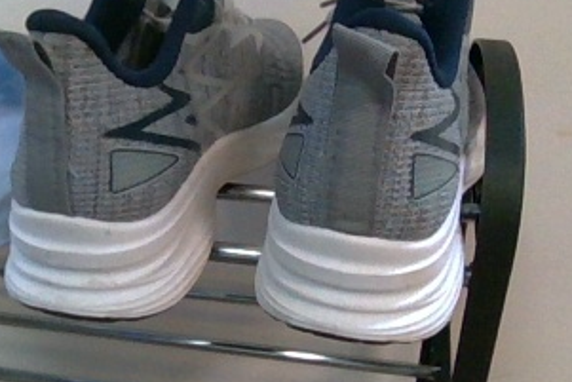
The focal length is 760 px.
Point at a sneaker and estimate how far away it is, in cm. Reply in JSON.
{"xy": [360, 263], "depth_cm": 28.2}
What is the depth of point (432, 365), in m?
0.536
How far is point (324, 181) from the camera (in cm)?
28.0
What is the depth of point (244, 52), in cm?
35.4
